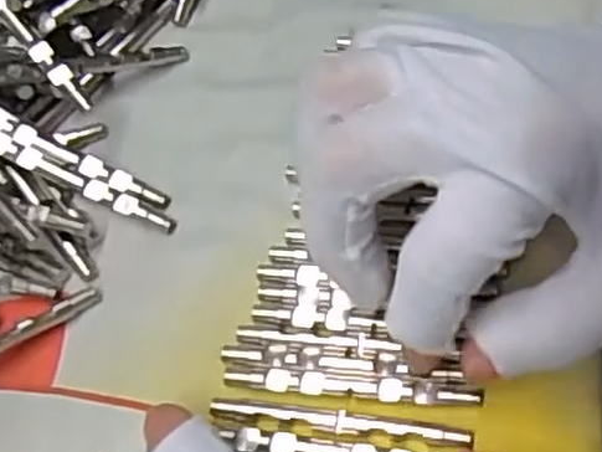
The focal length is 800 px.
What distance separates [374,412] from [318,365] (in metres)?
0.020

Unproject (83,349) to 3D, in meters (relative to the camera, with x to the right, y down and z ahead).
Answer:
(-0.058, 0.033, 0.240)

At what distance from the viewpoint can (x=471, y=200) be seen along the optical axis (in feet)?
0.553

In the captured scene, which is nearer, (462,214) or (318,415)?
(462,214)

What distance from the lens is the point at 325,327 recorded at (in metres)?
0.227

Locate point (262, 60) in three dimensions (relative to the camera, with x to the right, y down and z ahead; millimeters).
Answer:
(-12, -55, 268)

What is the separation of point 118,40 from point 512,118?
0.528 ft

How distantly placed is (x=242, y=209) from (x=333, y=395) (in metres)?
0.064

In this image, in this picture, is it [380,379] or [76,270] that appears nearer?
[380,379]

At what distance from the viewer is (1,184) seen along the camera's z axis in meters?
0.250

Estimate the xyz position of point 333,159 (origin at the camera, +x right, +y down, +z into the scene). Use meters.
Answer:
(0.008, -0.015, 0.180)

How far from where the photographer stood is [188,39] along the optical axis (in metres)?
0.277

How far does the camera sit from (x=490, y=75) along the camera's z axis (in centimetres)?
17.4

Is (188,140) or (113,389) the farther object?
(188,140)

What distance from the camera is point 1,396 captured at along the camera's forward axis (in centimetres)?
23.9

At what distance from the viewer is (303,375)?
0.222m

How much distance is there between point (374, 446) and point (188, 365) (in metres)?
0.056

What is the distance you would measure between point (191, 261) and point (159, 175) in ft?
0.104

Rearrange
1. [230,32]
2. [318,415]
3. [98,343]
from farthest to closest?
[230,32] → [98,343] → [318,415]

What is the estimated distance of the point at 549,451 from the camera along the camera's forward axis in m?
0.207

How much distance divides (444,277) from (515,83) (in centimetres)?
4.6

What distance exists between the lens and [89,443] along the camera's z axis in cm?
22.9

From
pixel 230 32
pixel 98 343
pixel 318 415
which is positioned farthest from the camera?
pixel 230 32
